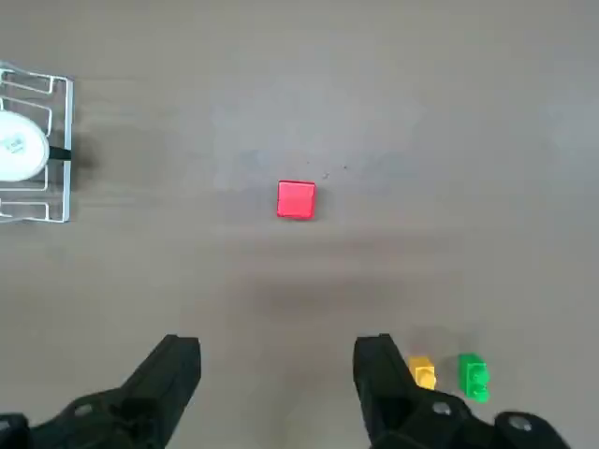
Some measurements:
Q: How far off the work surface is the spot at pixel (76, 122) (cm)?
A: About 0 cm
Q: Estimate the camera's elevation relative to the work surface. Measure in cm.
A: About 59 cm
